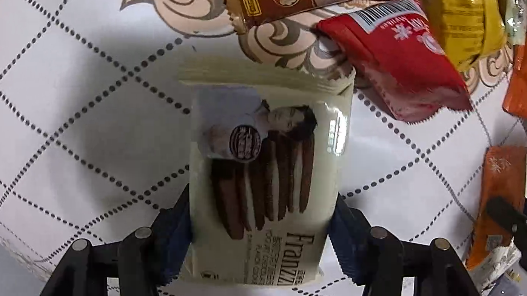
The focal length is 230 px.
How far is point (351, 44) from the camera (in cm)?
9.8
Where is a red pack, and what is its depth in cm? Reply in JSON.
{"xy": [388, 41], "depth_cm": 9.1}
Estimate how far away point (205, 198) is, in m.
0.085
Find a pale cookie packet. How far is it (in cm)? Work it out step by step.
Pixel: (268, 129)
Endpoints: (190, 167), (336, 183)
Size in the image = √((336 - 190)² + (183 - 167)²) = 147 px
Real size ≈ 5.8 cm
Depth = focal length · real size / size in the image = 230 · 5.8 / 147 = 9.1 cm
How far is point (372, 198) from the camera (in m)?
0.127
